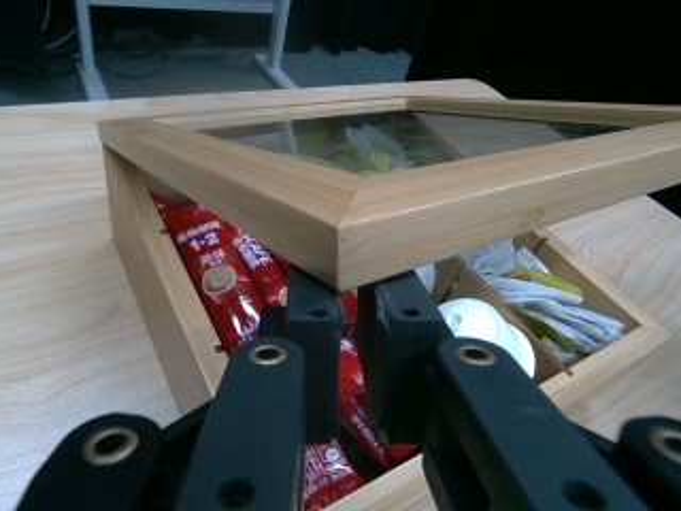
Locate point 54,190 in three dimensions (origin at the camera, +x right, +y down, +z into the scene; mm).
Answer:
(-203, -46, 308)

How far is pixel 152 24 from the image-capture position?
1935 mm

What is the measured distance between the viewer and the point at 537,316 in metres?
0.24

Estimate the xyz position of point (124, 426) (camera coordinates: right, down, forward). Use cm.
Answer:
(-2.8, 2.2, 5.7)

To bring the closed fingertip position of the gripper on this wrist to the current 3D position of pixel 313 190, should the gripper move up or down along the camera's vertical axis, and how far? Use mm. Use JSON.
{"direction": "up", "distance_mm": 20}

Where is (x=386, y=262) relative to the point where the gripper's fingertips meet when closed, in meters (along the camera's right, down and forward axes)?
(0.009, -0.005, -0.023)

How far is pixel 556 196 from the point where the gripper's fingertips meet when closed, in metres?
0.06

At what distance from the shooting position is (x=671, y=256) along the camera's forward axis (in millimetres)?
457

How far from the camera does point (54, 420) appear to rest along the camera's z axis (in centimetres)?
20.7

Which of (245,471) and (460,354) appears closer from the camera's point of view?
(245,471)

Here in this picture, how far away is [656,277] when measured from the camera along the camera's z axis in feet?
1.40

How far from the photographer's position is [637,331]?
0.819 feet

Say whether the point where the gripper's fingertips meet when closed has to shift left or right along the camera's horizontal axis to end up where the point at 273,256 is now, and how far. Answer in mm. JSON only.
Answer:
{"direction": "left", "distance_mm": 32}

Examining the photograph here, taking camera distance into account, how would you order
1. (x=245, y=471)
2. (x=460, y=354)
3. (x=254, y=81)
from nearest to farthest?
(x=245, y=471), (x=460, y=354), (x=254, y=81)

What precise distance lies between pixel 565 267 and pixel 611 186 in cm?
13.9

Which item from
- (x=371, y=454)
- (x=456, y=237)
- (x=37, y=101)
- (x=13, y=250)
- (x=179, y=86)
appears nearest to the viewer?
(x=456, y=237)

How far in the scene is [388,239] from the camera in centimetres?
8.8

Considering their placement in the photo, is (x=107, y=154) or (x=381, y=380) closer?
(x=381, y=380)

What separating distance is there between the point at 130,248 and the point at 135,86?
166.9cm

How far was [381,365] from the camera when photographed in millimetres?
82

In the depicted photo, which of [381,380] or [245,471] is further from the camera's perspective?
[381,380]

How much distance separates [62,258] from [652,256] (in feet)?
1.61

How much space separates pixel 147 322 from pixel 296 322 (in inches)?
7.92

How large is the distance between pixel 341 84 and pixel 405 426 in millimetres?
2196

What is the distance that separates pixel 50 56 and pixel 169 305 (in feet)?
6.20

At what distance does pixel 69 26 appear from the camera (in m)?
1.64

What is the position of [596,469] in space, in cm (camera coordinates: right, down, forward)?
(2.7, 2.3, 5.2)
